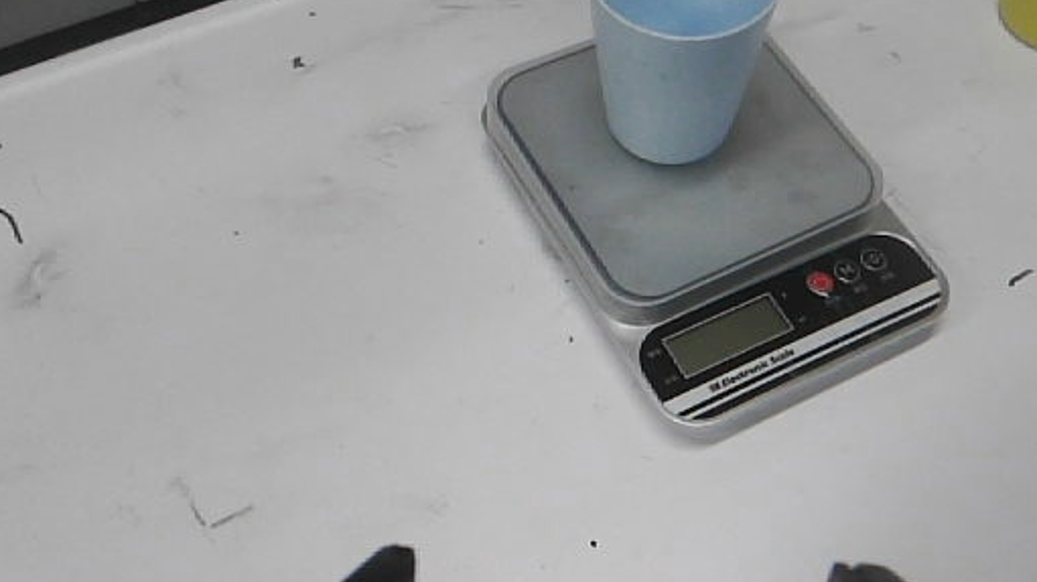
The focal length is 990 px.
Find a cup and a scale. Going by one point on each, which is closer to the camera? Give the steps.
Cup: pixel (688, 82), depth ≈ 38.6 cm
Scale: pixel (751, 274), depth ≈ 43.1 cm
Compare the depths: 38.6 < 43.1
Closer: cup
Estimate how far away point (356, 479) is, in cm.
40.5
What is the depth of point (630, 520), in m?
0.402
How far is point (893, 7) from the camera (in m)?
0.557
